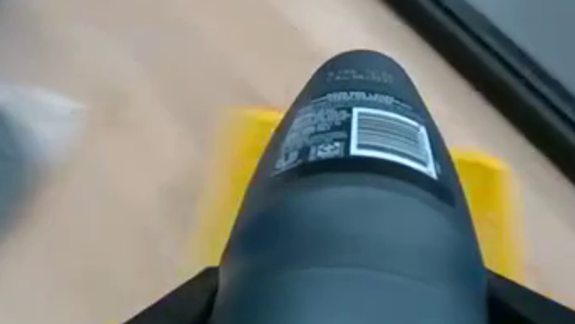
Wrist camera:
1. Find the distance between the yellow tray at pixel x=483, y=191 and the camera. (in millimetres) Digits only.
207
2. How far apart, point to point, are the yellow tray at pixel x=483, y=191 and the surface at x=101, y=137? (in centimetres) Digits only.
16.9
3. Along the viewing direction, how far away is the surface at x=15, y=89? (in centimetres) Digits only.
26.2
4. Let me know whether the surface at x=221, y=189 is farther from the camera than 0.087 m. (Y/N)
Y.
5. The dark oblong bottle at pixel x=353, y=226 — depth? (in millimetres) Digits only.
78
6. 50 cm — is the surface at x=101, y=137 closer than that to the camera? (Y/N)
Y.
